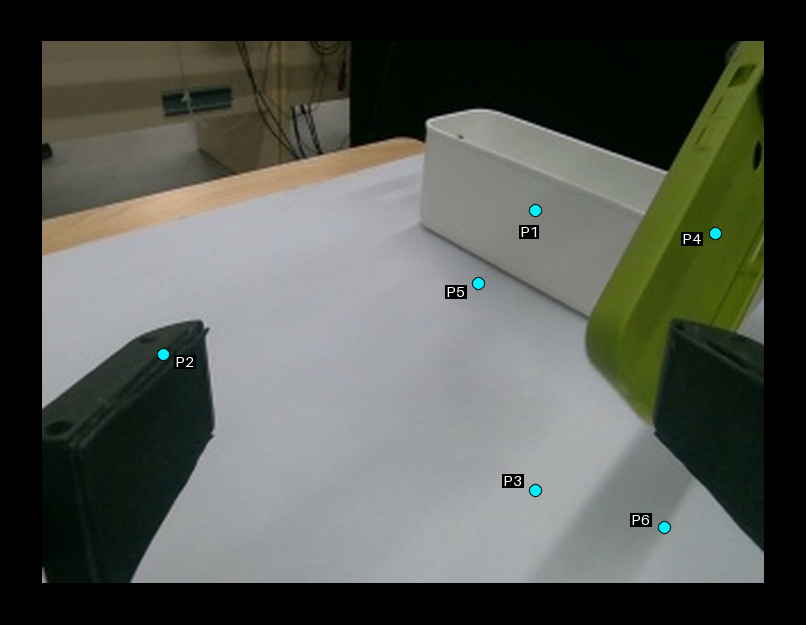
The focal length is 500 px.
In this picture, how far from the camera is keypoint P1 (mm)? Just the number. 369
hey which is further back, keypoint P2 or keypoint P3 keypoint P3
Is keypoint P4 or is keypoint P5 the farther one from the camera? keypoint P5
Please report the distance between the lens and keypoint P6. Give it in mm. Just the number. 251
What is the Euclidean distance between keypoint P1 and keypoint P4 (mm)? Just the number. 175
